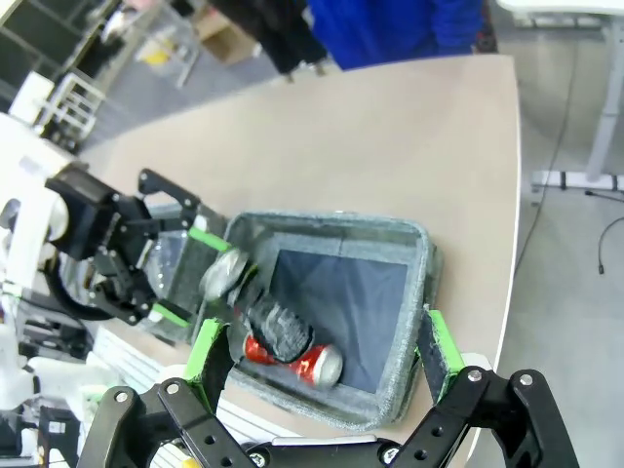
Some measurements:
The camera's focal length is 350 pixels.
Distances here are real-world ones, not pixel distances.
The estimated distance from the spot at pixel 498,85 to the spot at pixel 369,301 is 36.7 cm.
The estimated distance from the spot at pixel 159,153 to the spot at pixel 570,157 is 146.7 cm.
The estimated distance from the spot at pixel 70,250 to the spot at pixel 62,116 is 519.3 cm.
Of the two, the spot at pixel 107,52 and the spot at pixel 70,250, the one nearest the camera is the spot at pixel 70,250.
